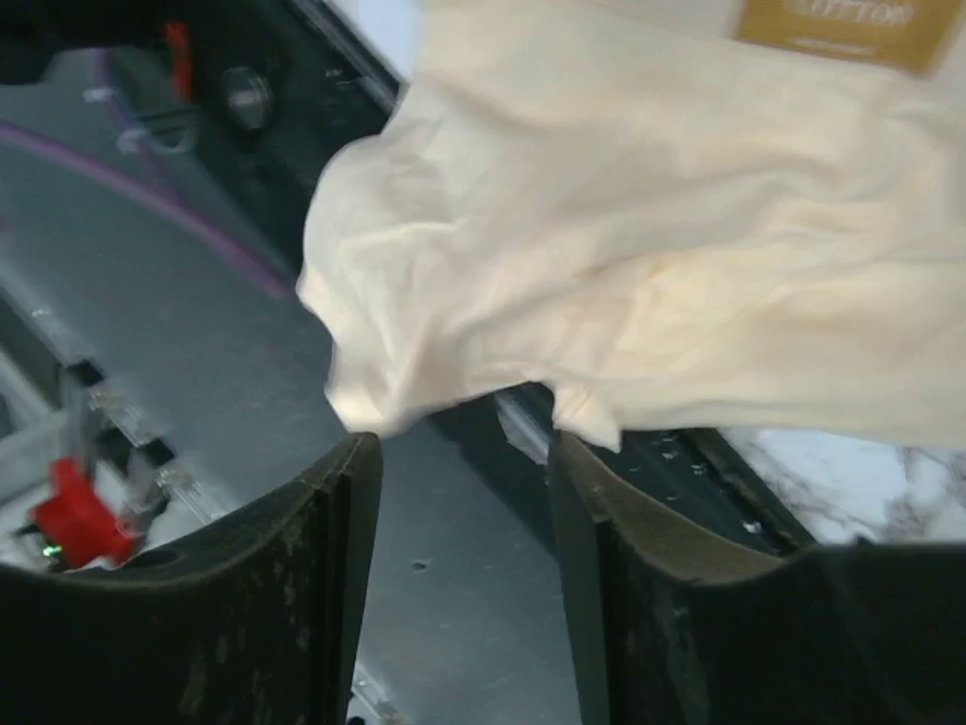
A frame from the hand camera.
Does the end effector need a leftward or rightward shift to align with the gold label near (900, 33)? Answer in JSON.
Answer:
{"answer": "right"}
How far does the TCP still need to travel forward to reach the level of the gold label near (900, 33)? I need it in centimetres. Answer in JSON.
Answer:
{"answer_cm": 8.9}
